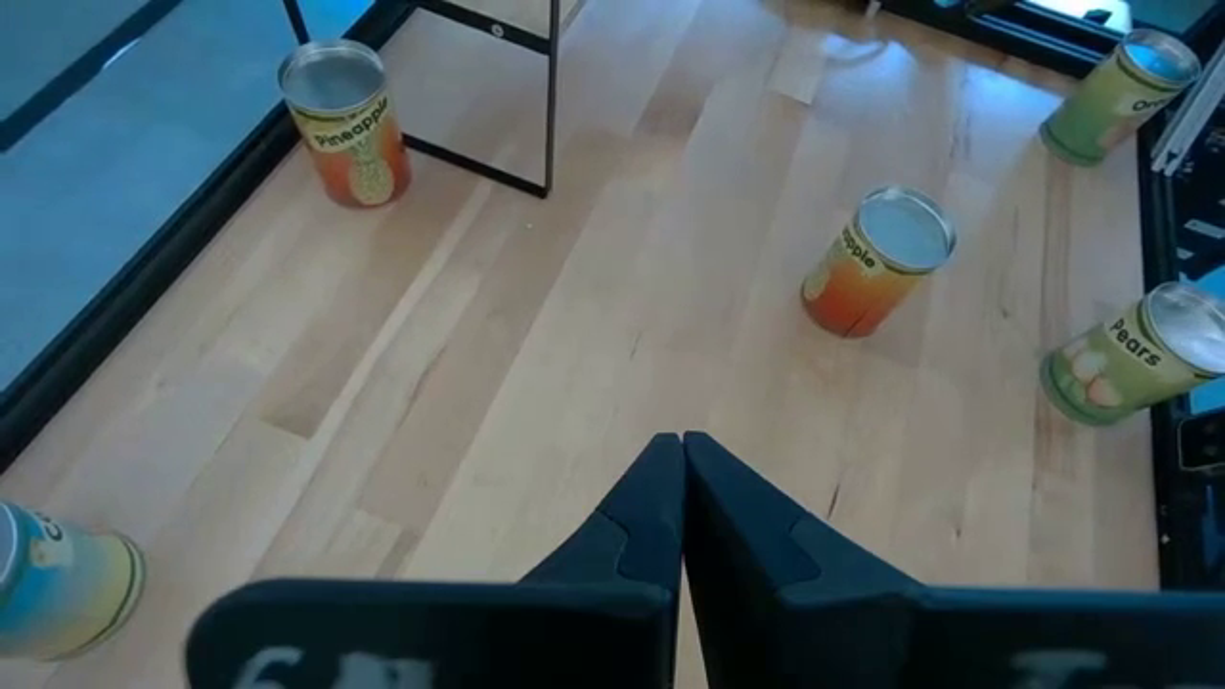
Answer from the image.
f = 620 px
### In the real world, how wide is the orange can at x=894, y=242 in centimeters?
6.3 centimetres

### Need depth of the orange can at x=894, y=242 from the camera. In centimeters, please.
40.1 centimetres

### Please work out how wide the green-labelled can at x=1145, y=73 is. In centimeters, please.
6.3 centimetres

### Need to know how long the orange can at x=894, y=242 is before moving on. In centimeters, please.
11.4 centimetres

### What's the distance to the green can at x=1151, y=353 from the camera position in centimeters?
40.0 centimetres

### Find the distance between the green-labelled can at x=1145, y=73 and the camera. In centimeters, please.
52.1 centimetres

